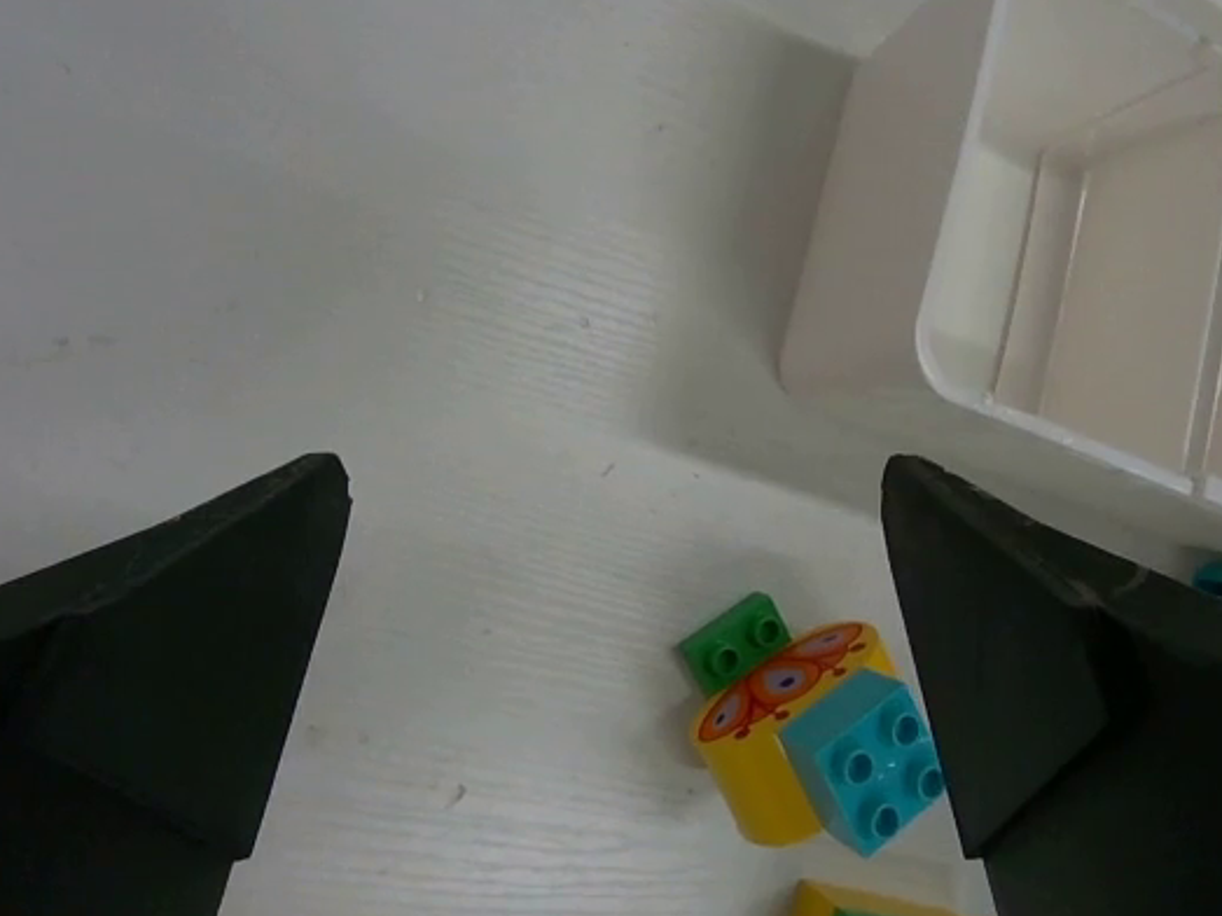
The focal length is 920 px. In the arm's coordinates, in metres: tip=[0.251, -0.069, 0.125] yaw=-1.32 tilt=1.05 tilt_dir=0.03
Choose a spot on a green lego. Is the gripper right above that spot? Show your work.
Green lego: at (737, 641)
Going straight down, the gripper lands at: (489, 481)
Offset right in the image ≈ 0.074 m
Offset up in the image ≈ -0.049 m
Image right, in the arm's axes = (cos(yaw), sin(yaw)) = (cos(-1.32), sin(-1.32)) = (0.248, -0.969)
Image up, in the arm's axes = (-sin(yaw), cos(yaw)) = (0.969, 0.248)
Move = offset right × image right + offset up × image up = 0.074 × (0.248, -0.969) + (-0.049) × (0.969, 0.248) = (-0.029, -0.084) m
Goal = tip + move = (0.251, -0.069) + (-0.029, -0.084) = (0.222, -0.153) m
Distance to move = √((-0.029)² + (-0.084)²) = 0.089 m
Lined up (within 0.02 m)? 0.089 ≥ 0.02, so no
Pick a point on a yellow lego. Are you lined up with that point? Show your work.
Yellow lego: at (737, 734)
Going straight down, the gripper lands at: (489, 481)
Offset right in the image ≈ 0.061 m
Offset up in the image ≈ -0.068 m
Image right, in the arm's axes = (cos(yaw), sin(yaw)) = (cos(-1.32), sin(-1.32)) = (0.248, -0.969)
Image up, in the arm's axes = (-sin(yaw), cos(yaw)) = (0.969, 0.248)
Move = offset right × image right + offset up × image up = 0.061 × (0.248, -0.969) + (-0.068) × (0.969, 0.248) = (-0.051, -0.076) m
Goal = tip + move = (0.251, -0.069) + (-0.051, -0.076) = (0.200, -0.145) m
Distance to move = √((-0.051)² + (-0.076)²) = 0.092 m
Lined up (within 0.02 m)? 0.092 ≥ 0.02, so no
